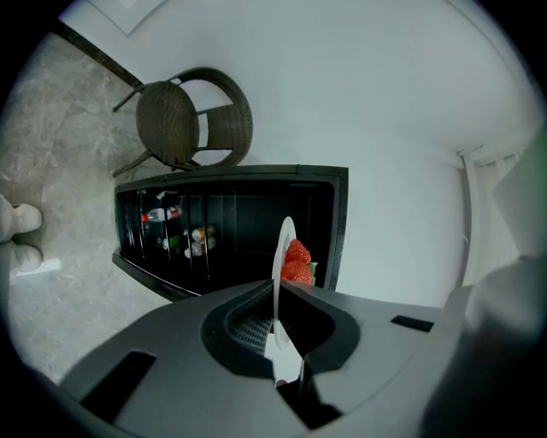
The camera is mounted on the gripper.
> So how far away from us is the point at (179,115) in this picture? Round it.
About 46 centimetres from the camera.
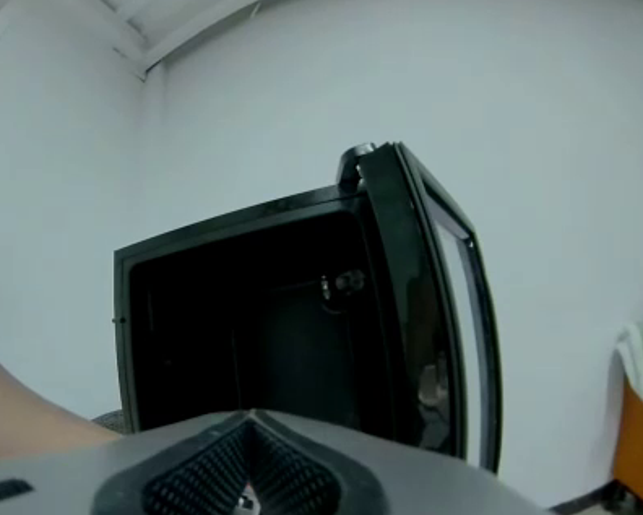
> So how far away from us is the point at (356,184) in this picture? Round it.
About 28 centimetres from the camera.
